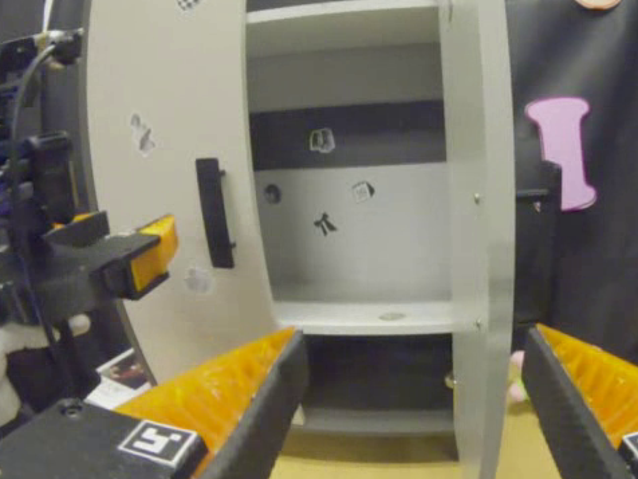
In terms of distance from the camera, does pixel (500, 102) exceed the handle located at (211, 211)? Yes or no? No
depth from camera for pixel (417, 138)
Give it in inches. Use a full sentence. Measured from the camera, pixel (417, 138) is 30.4 inches away.
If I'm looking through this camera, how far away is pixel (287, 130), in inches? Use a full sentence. The estimated depth of pixel (287, 130) from the camera is 32.8 inches.
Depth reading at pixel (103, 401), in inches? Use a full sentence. The estimated depth of pixel (103, 401) from the camera is 28.3 inches.
